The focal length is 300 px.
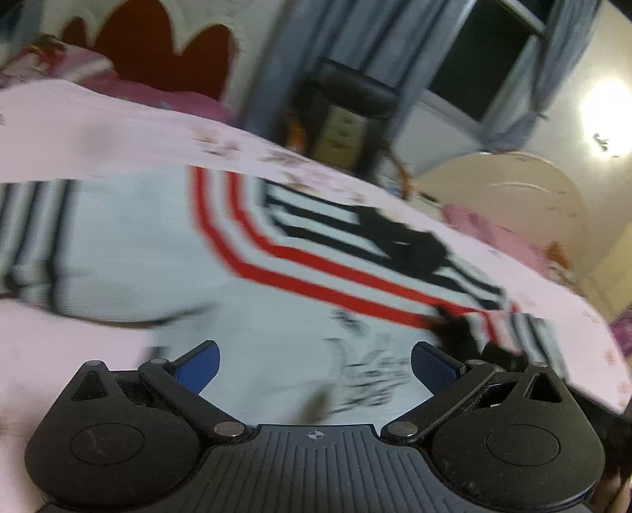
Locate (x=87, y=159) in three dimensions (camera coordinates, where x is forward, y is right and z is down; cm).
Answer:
(23.9, -25.3, -13.1)

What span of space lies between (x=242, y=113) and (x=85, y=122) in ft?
4.158

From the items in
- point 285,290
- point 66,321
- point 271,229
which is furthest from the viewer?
point 271,229

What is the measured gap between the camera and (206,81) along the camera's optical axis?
3.979ft

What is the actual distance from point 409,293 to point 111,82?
5.269ft

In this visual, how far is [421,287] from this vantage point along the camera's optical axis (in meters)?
0.327

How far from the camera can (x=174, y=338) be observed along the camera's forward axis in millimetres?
175

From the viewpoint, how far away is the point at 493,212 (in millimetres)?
1714

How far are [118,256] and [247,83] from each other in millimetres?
1456

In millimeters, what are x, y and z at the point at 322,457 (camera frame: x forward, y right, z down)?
(55, 2, 38)

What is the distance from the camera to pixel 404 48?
1.073 m

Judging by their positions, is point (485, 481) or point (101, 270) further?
point (101, 270)

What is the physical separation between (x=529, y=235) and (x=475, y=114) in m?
1.013

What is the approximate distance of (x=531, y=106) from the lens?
1.202 m

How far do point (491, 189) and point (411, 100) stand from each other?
0.812 metres

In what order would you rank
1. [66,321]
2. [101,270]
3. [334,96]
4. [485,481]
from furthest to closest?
[334,96]
[101,270]
[66,321]
[485,481]

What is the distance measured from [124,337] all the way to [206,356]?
0.280 ft

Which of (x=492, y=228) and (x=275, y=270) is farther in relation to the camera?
(x=492, y=228)

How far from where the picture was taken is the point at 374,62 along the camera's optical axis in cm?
112.9

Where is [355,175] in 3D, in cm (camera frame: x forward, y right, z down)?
(137.8, 19.6, -49.3)

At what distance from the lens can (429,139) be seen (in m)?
1.513

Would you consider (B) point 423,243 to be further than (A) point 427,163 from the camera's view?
No

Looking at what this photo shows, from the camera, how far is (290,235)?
288mm
